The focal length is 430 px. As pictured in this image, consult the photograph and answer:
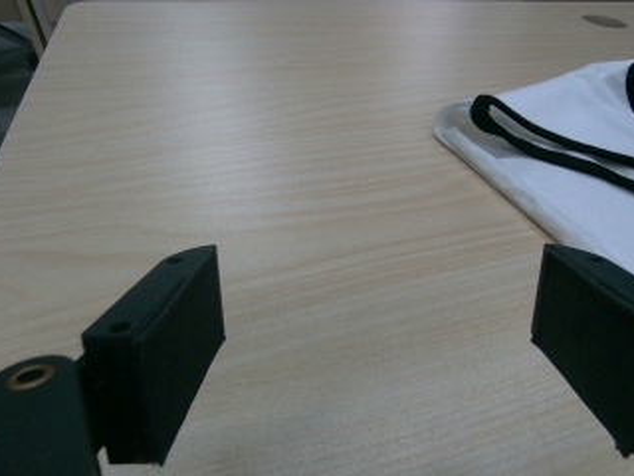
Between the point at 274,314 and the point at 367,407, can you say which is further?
the point at 274,314

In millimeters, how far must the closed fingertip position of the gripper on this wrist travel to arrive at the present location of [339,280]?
53

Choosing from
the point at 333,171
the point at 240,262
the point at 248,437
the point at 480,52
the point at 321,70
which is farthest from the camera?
the point at 480,52

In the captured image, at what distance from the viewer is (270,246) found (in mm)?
176

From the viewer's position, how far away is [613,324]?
0.071 m

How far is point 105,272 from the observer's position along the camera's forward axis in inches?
6.42

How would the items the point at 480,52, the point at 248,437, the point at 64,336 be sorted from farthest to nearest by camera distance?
the point at 480,52, the point at 64,336, the point at 248,437

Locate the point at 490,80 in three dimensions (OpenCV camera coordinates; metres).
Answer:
(0.132, -0.120, 0.317)

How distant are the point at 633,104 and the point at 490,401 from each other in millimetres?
258

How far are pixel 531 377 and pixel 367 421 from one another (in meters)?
0.057

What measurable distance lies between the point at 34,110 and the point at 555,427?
29.3 cm

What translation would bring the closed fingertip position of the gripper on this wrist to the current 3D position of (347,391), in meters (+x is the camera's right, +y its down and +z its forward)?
(-0.007, 0.039, 0.018)

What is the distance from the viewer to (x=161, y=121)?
0.811 feet

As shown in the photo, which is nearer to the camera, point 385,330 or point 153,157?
point 385,330

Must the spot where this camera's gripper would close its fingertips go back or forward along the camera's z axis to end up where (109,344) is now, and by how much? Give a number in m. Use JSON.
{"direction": "back", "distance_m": 0.048}

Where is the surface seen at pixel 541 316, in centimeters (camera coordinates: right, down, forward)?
(5.1, 1.8, 9.3)

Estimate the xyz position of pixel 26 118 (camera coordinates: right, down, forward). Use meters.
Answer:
(-0.158, -0.066, 0.245)

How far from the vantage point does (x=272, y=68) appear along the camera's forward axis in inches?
12.19

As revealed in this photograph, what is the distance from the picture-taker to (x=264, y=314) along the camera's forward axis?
0.151 m

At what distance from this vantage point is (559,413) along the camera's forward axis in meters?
0.126

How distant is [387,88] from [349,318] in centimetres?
19.9

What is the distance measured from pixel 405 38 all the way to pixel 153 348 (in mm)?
376

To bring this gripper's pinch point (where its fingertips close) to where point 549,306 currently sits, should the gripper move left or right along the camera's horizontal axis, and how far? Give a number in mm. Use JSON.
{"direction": "right", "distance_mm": 34}

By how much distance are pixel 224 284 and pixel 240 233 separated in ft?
0.093

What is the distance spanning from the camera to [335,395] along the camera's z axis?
0.129 metres

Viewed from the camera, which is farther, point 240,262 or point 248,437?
point 240,262

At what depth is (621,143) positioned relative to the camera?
240 mm
